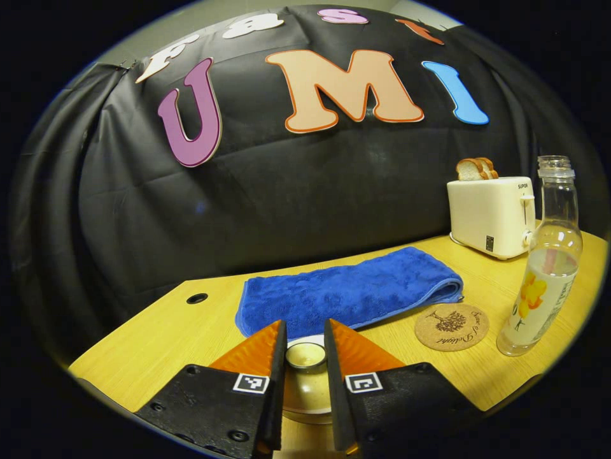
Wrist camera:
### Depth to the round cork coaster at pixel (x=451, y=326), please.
0.15 metres.

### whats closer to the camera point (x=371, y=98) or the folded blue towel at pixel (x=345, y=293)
The folded blue towel at pixel (x=345, y=293).

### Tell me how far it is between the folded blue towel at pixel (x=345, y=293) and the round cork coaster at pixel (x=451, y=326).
0.14 metres.

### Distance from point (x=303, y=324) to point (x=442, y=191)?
0.46 metres.

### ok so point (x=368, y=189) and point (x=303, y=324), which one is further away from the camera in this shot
Point (x=368, y=189).

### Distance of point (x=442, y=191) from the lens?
0.42 metres.

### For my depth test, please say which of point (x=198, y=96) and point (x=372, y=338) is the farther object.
Point (x=198, y=96).

